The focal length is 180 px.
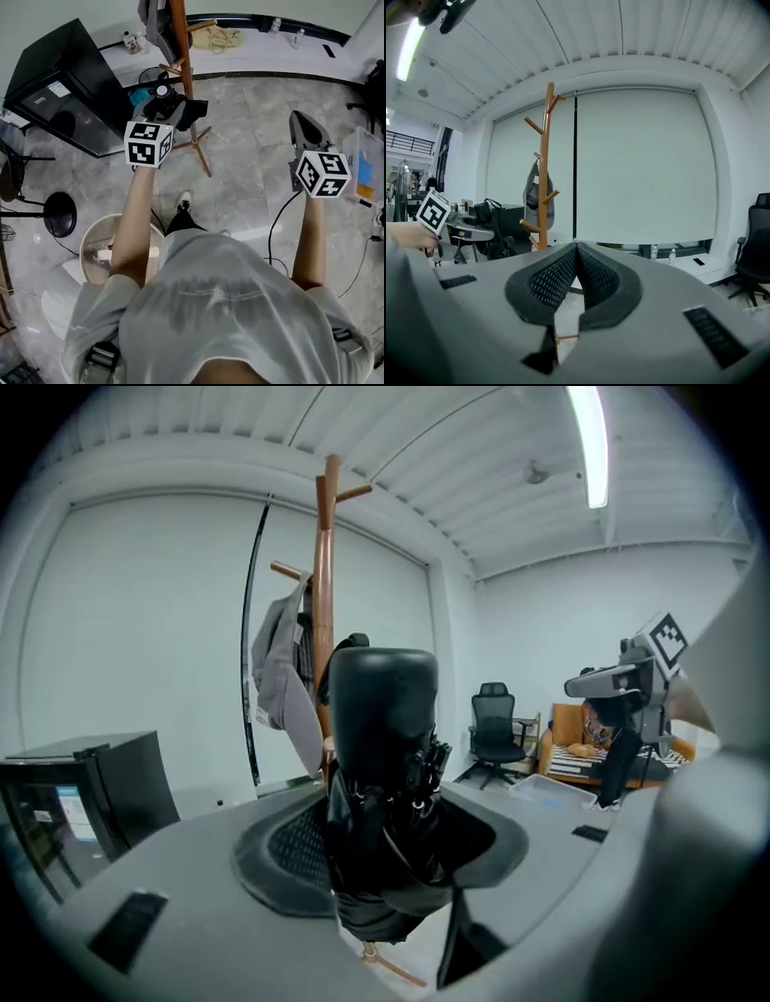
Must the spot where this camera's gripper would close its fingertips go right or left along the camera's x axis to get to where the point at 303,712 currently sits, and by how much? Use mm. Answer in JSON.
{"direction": "left", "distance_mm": 100}

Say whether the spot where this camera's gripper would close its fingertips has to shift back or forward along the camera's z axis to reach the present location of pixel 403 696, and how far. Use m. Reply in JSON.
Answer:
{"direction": "back", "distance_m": 0.031}

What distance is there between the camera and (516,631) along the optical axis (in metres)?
1.88

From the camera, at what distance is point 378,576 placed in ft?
4.40

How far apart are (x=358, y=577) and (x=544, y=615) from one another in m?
2.13

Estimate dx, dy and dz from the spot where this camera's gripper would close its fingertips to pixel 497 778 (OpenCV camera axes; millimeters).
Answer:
(1279, 889, 1629)

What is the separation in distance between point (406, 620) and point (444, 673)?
648mm

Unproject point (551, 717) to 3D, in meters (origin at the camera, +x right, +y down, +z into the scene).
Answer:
(1.964, 0.273, 1.657)

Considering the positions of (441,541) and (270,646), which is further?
(441,541)

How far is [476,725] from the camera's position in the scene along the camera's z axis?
1.99 metres

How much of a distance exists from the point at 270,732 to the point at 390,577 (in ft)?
4.90

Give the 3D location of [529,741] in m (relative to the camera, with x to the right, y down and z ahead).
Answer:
(1.651, 0.534, 1.680)

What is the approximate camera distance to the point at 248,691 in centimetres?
80.5

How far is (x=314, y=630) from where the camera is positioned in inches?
9.73

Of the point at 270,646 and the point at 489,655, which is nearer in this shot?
the point at 270,646

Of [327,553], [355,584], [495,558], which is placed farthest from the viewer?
[495,558]

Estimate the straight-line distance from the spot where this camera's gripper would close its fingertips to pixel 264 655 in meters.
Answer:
0.23

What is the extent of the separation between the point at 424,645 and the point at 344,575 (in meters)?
0.94

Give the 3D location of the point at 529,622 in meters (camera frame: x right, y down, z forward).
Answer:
(1.775, -0.869, 1.757)

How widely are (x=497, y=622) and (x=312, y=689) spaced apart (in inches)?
100.95

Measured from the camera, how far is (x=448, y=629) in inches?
65.89

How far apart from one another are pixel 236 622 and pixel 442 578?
183.0 centimetres

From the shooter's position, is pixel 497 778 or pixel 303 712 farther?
pixel 497 778

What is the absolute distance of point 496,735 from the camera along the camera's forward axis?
1.76 meters

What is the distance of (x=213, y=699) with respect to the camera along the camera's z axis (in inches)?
26.99

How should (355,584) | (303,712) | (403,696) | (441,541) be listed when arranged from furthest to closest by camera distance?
1. (441,541)
2. (355,584)
3. (303,712)
4. (403,696)

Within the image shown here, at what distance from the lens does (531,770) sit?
1.56 m
